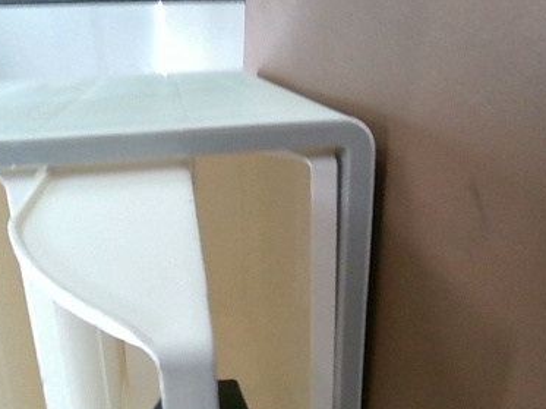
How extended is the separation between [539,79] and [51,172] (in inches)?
7.16

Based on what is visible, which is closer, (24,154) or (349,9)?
(24,154)

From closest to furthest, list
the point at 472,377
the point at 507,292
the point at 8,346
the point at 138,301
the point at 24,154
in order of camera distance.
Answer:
the point at 138,301 → the point at 507,292 → the point at 472,377 → the point at 24,154 → the point at 8,346

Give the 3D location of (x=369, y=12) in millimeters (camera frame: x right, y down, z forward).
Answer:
(45, -89, 269)

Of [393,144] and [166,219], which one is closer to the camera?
[166,219]

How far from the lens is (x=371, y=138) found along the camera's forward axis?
0.830ft

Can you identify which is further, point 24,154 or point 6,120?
point 6,120

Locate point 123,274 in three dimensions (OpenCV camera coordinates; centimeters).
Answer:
(-4.3, 2.0, 16.0)

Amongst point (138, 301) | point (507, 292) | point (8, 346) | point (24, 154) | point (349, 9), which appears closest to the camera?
point (138, 301)

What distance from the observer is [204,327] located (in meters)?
0.14

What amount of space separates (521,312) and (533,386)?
2.0 cm

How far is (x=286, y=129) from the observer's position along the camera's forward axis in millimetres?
243

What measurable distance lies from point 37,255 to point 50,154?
0.07 m

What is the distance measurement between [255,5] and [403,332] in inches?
16.37

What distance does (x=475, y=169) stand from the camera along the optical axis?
0.606 feet

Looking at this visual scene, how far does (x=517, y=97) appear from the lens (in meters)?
0.16

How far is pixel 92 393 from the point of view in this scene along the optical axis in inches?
11.27

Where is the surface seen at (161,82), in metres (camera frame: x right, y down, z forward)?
(-0.092, -0.099, 0.463)

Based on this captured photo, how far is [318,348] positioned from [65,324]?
126 millimetres

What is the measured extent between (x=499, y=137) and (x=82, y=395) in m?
0.23

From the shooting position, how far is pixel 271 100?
1.043ft

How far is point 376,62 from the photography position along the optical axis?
0.26 metres

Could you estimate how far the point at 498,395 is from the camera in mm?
176
